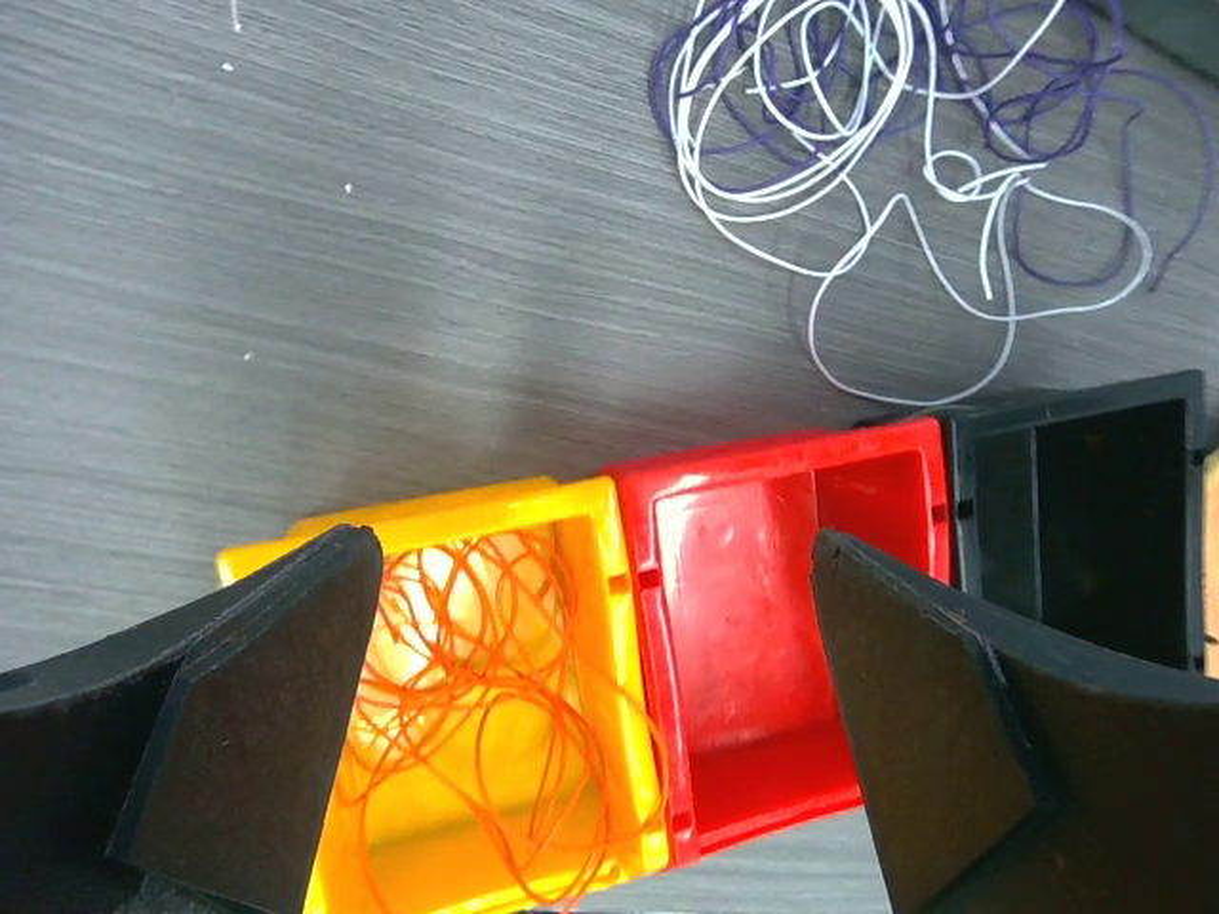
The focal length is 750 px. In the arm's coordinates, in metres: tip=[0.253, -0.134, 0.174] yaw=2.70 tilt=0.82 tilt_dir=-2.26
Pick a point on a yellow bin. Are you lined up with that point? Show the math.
Yellow bin: at (433, 861)
Where the gripper would land if lowered vertically: (528, 497)
Gap right in the picture: about -0.030 m
Gap up in the picture: about -0.156 m
Picture right, in the arm's axes = (cos(yaw), sin(yaw)) = (cos(2.70), sin(2.70)) = (-0.904, 0.427)
Picture up, in the arm's axes = (-sin(yaw), cos(yaw)) = (-0.427, -0.904)
Move = gap right * picture right + gap up * picture up = -0.030 * (-0.904, 0.427) + (-0.156) * (-0.427, -0.904) = (0.094, 0.128) m
New position = tip + move = (0.253, -0.134) + (0.094, 0.128) = (0.347, -0.006) m
Distance to move = sqrt(0.094^2 + 0.128^2) = 0.159 m
Lined up (within 0.02 m)? 0.159 >= 0.02, so no
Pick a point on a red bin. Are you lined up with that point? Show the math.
Red bin: at (720, 522)
Where the gripper would land if lowered vertically: (528, 497)
Gap right in the picture: about 0.096 m
Gap up in the picture: about -0.024 m
Picture right, in the arm's axes = (cos(yaw), sin(yaw)) = (cos(2.70), sin(2.70)) = (-0.904, 0.427)
Picture up, in the arm's axes = (-sin(yaw), cos(yaw)) = (-0.427, -0.904)
Move = gap right * picture right + gap up * picture up = 0.096 * (-0.904, 0.427) + (-0.024) * (-0.427, -0.904) = (-0.077, 0.063) m
New position = tip + move = (0.253, -0.134) + (-0.077, 0.063) = (0.176, -0.071) m
Distance to move = sqrt((-0.077)^2 + 0.063^2) = 0.099 m
Lined up (within 0.02 m)? 0.099 >= 0.02, so no
